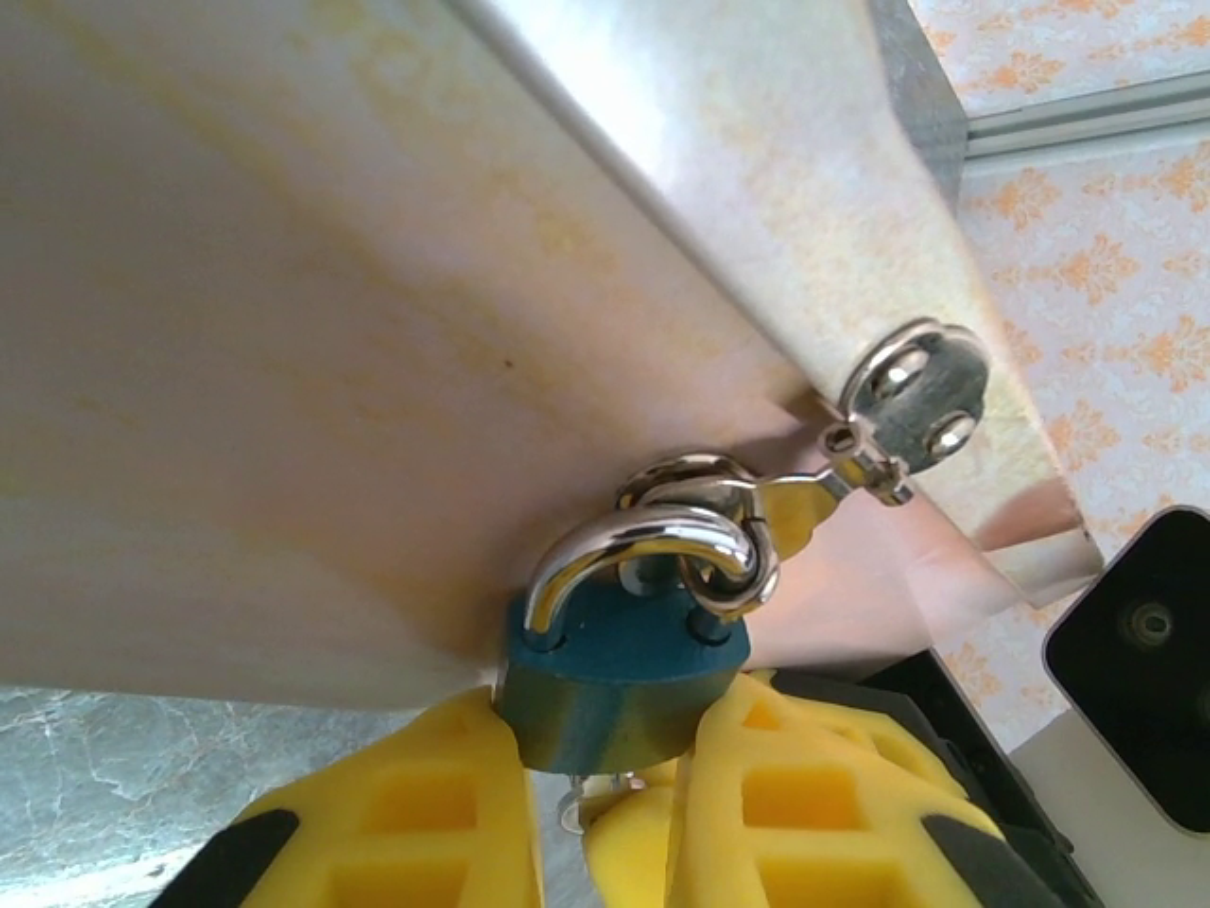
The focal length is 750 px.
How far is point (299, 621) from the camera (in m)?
0.077
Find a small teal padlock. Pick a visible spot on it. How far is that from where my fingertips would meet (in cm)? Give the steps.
Where the fingertips would meet: at (605, 731), depth ≈ 9.4 cm
Small teal padlock: at (611, 676), depth ≈ 7.4 cm
Forward = object depth - fingertip depth = 7.4 - 9.4 = -2.0 cm
Right of the fingertips ≈ 0.0 cm
Down from the fingertips ≈ -1.3 cm
Straight-line distance = √(forward² + right² + down²) = √((-2.0)² + 0.0² + (-1.3)²) = 2.4 cm
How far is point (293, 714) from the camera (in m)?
0.208
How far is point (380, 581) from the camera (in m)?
0.073
